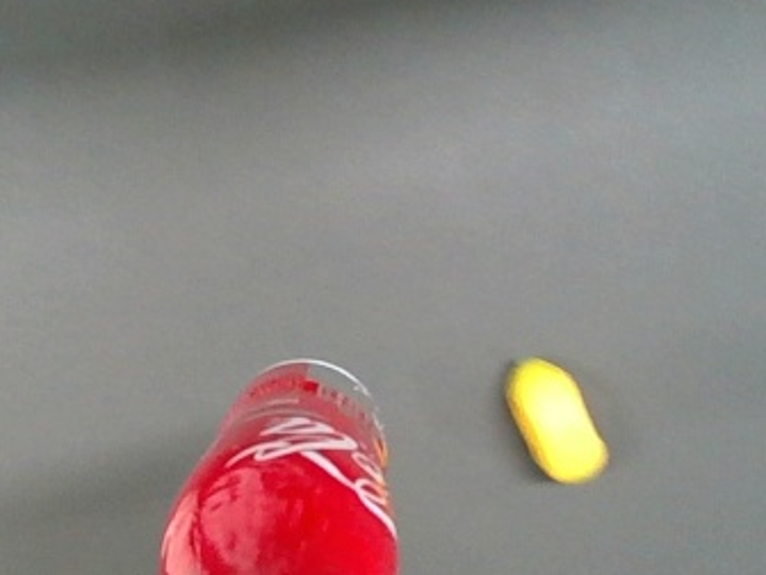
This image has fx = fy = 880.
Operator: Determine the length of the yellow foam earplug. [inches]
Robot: 3.4 in or so.
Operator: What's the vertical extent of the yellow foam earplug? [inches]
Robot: It stands 2.2 in high.
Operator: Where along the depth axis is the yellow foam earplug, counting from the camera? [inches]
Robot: The depth is 21.9 in.
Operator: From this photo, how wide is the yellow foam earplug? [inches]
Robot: Just about 1.8 in.
